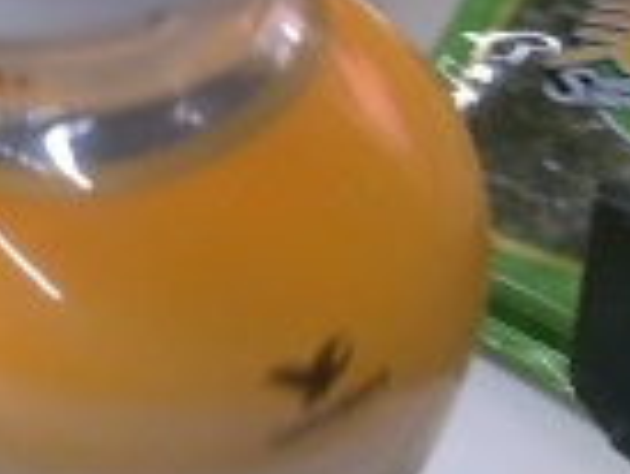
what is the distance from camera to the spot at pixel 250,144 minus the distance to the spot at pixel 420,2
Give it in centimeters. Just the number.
-20.6
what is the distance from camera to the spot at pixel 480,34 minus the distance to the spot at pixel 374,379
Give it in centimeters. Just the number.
15.8
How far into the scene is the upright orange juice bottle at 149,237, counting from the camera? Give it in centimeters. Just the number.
7.1
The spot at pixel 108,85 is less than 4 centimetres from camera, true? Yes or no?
No.
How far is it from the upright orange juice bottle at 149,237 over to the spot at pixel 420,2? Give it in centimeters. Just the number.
22.2
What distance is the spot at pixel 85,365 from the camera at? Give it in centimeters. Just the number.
7.1
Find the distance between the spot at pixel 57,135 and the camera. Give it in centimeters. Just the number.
7.1
